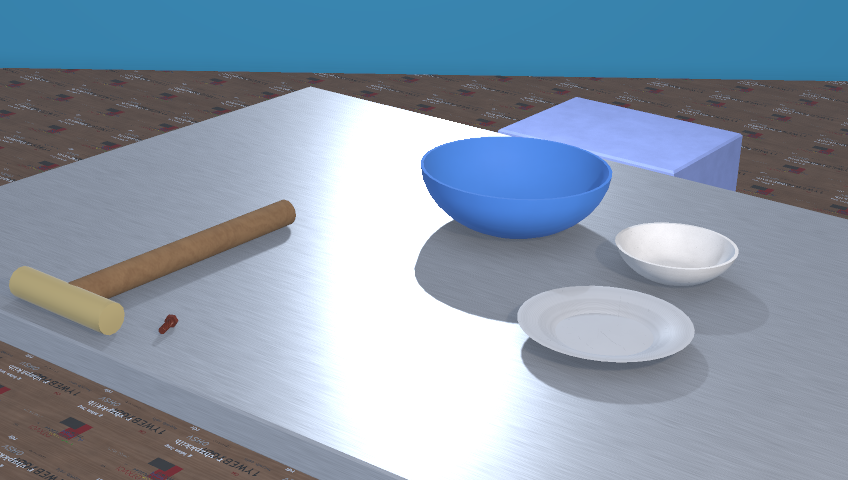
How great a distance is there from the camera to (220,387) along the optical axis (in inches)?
41.44

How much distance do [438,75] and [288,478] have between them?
8.330 ft

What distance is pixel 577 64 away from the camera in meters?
4.750

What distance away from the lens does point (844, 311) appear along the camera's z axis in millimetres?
1217

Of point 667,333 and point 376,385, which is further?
point 667,333

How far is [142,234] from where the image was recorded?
1.322 metres

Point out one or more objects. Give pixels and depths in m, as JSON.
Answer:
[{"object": "plate", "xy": [605, 324], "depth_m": 1.167}, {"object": "bowl", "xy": [515, 179], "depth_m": 1.437}]

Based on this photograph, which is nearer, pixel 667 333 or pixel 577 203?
pixel 667 333

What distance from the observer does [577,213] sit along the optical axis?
1.305 meters

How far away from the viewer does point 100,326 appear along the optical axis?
111.5 cm

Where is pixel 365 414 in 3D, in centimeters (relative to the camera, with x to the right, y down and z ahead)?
(-4.2, 12.6, 102.3)

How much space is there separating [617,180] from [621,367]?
436 millimetres

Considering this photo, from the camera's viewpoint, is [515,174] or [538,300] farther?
[515,174]

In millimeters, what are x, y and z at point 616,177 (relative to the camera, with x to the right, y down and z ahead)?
(205, -67, 1515)

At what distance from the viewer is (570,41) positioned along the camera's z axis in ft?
15.481

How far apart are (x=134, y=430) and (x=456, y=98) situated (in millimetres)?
2208

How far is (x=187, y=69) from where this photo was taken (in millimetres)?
4668

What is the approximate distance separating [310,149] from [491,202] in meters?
0.347
